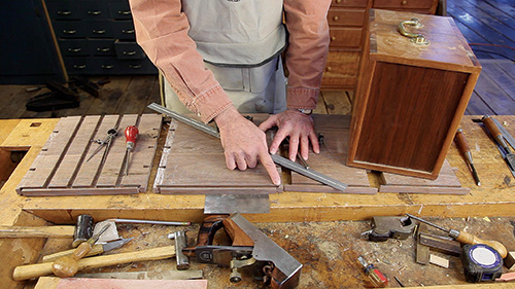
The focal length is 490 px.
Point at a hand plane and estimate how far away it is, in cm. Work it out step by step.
Pixel: (245, 251)
Edges: (199, 231), (300, 275)
Apparent size = √((300 − 199)² + (275 − 231)²) = 110 px
Actual size ≈ 23.4 cm
Depth = focal length × actual size ÷ apparent size = 490 × 23.4 ÷ 110 = 104.2 cm
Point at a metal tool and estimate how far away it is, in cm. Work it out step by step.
Pixel: (274, 156)
Edges: (148, 105), (346, 187)
Apparent size = √((346 − 148)² + (187 − 105)²) = 214 px
Actual size ≈ 52.9 cm
Depth = focal length × actual size ÷ apparent size = 490 × 52.9 ÷ 214 = 121.1 cm
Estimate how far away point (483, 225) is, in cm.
119.0
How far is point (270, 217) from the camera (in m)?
1.173
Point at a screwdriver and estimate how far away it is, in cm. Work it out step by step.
Pixel: (467, 237)
Edges: (406, 214), (507, 251)
Apparent size = √((507 − 406)² + (251 − 214)²) = 108 px
Actual size ≈ 24.4 cm
Depth = focal length × actual size ÷ apparent size = 490 × 24.4 ÷ 108 = 110.7 cm
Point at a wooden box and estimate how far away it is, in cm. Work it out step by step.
Pixel: (409, 94)
Edges: (390, 172), (427, 15)
Apparent size = √((427 − 390)² + (172 − 15)²) = 161 px
Actual size ≈ 37.1 cm
Depth = focal length × actual size ÷ apparent size = 490 × 37.1 ÷ 161 = 112.9 cm
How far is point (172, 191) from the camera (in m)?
1.181
